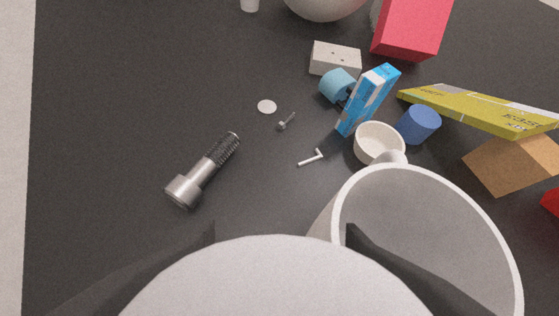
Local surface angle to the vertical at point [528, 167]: 0 deg
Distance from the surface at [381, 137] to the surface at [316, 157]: 89 mm
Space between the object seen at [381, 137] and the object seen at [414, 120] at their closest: 22 mm
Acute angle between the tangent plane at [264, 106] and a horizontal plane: 0 deg
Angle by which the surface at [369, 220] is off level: 86 deg
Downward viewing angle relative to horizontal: 57 deg
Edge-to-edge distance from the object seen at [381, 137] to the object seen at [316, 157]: 39 mm
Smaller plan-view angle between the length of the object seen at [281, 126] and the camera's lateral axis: 53 deg
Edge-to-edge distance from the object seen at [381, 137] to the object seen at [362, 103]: 3 mm
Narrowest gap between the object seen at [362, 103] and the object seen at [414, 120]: 39 mm
